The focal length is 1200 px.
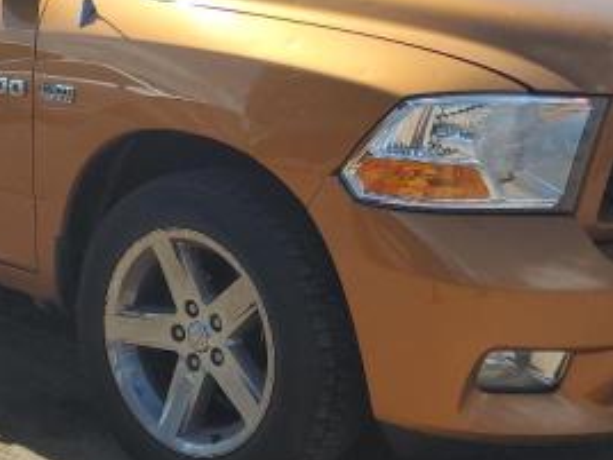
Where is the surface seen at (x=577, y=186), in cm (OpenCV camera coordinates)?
(59, -10, 270)

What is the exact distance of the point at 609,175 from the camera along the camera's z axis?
2.79 m

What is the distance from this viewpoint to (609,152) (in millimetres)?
2714

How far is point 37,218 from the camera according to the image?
3419 millimetres

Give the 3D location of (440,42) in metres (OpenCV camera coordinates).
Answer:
(0.30, -0.43, 2.75)

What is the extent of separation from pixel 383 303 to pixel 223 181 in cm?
54

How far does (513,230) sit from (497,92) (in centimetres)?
30

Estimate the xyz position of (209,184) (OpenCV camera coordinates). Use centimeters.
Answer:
(-24, -11, 300)

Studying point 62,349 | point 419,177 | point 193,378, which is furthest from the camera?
point 62,349

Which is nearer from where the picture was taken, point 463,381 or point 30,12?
point 463,381

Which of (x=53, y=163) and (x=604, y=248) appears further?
(x=53, y=163)

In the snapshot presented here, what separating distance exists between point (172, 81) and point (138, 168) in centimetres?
43

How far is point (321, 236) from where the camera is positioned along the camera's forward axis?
9.38 feet

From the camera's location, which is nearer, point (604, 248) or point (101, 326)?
point (604, 248)

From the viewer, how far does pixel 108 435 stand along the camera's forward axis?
3631 mm

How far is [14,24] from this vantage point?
11.1 feet

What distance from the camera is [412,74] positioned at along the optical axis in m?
2.69

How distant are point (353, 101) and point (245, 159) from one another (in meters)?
0.42

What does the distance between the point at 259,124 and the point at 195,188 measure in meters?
0.28

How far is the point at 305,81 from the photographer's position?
2782 mm

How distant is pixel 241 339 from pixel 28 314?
1935 mm

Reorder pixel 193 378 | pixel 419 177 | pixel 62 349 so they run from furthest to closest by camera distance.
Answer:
pixel 62 349
pixel 193 378
pixel 419 177

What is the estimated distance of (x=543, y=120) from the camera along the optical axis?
2.67 metres
